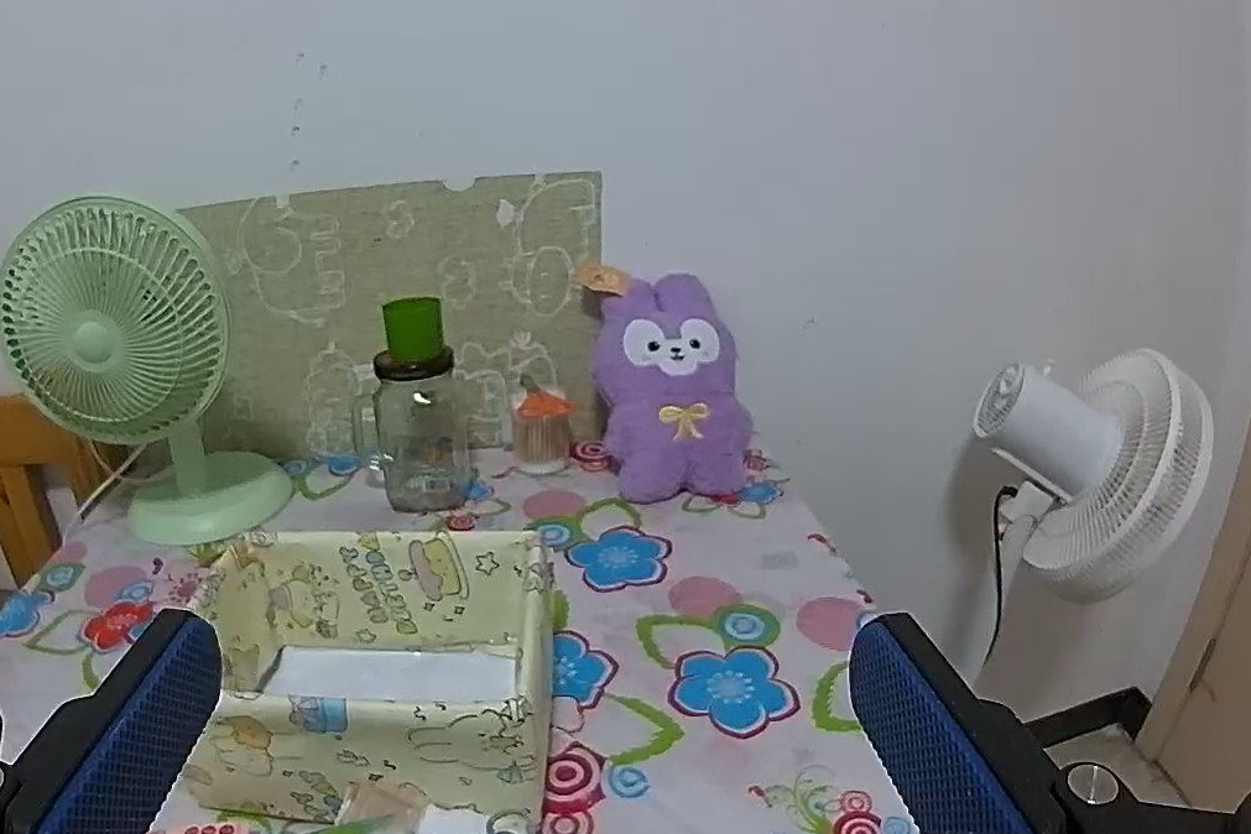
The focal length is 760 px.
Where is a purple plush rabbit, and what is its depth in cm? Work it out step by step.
Pixel: (666, 360)
Endpoints: (607, 400), (734, 378)
Span in pixels = √((734 − 607)² + (400 − 378)²) = 129 px
Actual span ≈ 12.0 cm
Distance = focal length × actual span ÷ span in pixels = 760 × 12.0 ÷ 129 = 70.7 cm
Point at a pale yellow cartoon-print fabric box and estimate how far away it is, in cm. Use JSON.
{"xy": [281, 589], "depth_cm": 46.6}
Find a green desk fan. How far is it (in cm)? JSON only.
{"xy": [109, 298], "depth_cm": 52.2}
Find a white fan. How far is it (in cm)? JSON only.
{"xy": [1113, 454], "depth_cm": 62.6}
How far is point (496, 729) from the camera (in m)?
0.313
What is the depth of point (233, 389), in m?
0.793
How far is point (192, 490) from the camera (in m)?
0.691
